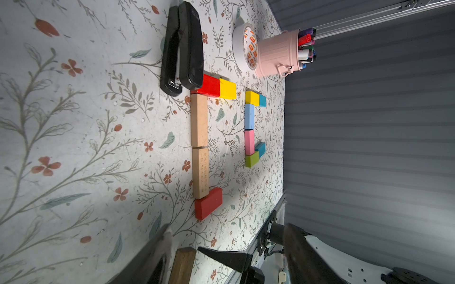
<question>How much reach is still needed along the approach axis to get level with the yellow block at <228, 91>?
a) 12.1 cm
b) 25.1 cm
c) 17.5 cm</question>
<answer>b</answer>
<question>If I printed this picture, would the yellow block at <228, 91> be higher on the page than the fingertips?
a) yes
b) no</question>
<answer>a</answer>
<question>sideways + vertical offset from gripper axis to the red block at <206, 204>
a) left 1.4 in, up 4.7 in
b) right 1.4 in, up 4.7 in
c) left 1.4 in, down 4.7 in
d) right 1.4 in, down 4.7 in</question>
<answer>c</answer>
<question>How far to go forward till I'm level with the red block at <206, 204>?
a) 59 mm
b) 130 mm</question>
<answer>b</answer>
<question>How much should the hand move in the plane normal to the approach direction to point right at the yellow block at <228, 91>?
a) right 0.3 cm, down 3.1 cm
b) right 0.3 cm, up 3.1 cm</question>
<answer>b</answer>
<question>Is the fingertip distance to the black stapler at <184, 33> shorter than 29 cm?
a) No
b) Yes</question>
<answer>b</answer>
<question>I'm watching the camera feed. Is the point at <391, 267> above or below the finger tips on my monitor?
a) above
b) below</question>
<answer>b</answer>
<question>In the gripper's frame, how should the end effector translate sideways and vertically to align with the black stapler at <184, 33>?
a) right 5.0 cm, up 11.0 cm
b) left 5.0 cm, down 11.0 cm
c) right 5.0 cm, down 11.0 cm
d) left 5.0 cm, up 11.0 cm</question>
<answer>d</answer>
